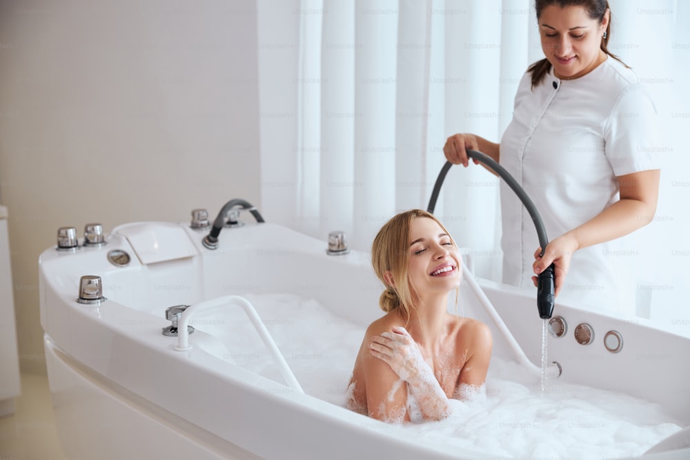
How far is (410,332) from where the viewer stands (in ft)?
4.69

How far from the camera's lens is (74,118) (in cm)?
309

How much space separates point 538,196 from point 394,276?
445 millimetres

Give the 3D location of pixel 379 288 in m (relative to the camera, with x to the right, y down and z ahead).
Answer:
(0.09, 0.15, 1.92)

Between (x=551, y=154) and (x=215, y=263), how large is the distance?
1042mm

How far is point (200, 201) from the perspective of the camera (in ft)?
9.66

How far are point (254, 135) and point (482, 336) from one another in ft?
5.18

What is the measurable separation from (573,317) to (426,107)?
923mm

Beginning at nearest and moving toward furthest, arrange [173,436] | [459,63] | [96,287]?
[173,436] < [96,287] < [459,63]

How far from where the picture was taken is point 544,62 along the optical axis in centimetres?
168

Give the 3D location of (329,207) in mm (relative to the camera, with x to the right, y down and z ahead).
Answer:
(-56, -82, 2602)

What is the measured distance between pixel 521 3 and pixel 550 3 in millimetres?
486

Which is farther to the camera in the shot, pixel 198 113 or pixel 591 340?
pixel 198 113

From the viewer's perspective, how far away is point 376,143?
240 cm

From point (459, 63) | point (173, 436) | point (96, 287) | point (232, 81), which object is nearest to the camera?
point (173, 436)

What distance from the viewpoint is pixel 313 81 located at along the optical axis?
2.68 metres

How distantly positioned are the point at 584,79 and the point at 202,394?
3.37 feet

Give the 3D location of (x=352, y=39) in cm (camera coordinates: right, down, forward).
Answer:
(3, -66, 252)

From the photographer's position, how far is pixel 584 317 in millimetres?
1478

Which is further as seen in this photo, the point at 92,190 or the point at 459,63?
the point at 92,190

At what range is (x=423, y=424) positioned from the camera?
1333mm

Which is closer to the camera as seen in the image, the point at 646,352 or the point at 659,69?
the point at 646,352

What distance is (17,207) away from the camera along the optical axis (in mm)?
3139
